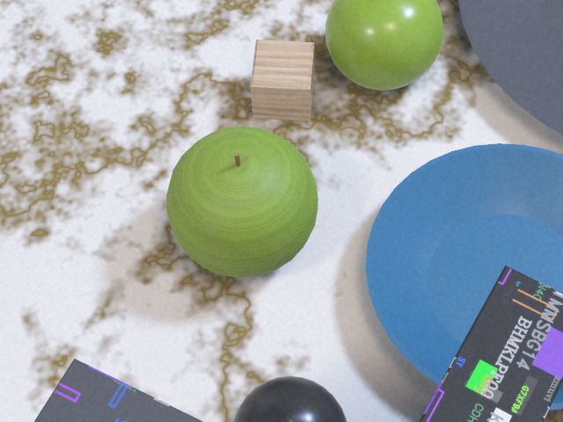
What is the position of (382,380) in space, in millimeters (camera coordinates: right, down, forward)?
(53, 89, 546)

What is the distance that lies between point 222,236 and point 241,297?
0.199 ft

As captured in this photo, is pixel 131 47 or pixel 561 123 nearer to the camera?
pixel 561 123

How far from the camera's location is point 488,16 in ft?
2.121

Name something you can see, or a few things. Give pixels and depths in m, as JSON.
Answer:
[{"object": "cube", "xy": [282, 80], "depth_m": 0.601}]

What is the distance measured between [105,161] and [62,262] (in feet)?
0.229

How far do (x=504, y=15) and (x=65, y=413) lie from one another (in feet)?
1.360

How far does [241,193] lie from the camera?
1.706 ft

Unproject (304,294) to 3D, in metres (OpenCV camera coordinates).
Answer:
(0.013, 0.046, 0.572)

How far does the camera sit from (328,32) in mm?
611

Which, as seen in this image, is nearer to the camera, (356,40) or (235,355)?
(235,355)

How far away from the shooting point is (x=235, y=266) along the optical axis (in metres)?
0.536

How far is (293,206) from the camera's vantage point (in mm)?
528

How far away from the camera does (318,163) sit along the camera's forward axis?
614 mm

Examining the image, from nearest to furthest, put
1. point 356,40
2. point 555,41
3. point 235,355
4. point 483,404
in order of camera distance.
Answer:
point 483,404
point 235,355
point 356,40
point 555,41

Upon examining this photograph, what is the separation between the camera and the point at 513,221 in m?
0.587

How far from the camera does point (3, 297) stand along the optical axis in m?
0.576

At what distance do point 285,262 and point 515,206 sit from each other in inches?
5.50
